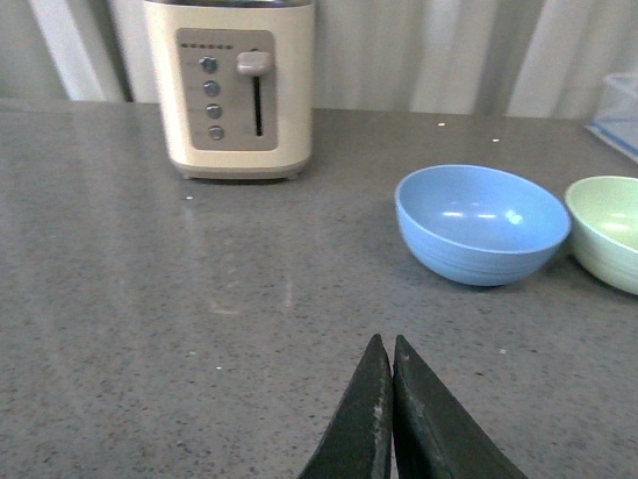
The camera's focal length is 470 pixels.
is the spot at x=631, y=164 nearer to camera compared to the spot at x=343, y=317 no
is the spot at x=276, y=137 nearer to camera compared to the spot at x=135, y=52 yes
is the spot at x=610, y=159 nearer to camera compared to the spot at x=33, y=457 no
